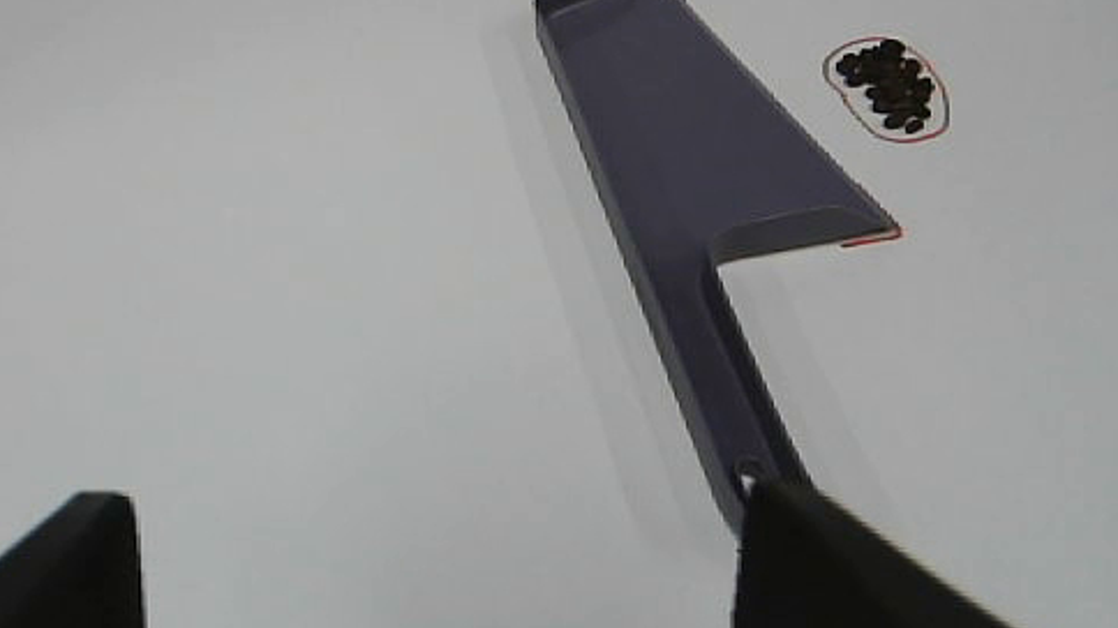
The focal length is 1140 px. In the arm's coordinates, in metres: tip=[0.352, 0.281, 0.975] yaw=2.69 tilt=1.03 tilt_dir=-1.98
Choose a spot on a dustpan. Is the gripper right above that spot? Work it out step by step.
Dustpan: pixel (691, 132)
Going straight down, the gripper lands: below the image
Gap right in the image ~ 0.107 m
Gap up in the image ~ 0.318 m
Image right, in the arm's axes = (cos(yaw), sin(yaw)) = (cos(2.69), sin(2.69)) = (-0.900, 0.436)
Image up, in the arm's axes = (-sin(yaw), cos(yaw)) = (-0.436, -0.900)
Move = gap right * image right + gap up * image up = 0.107 * (-0.900, 0.436) + 0.318 * (-0.436, -0.900) = (-0.235, -0.240) m
Target = tip + move = (0.352, 0.281) + (-0.235, -0.240) = (0.117, 0.041) m
Length of the move = sqrt((-0.235)**2 + (-0.240)**2) = 0.336 m
Lined up (within 0.02 m)? 0.336 >= 0.02, so no
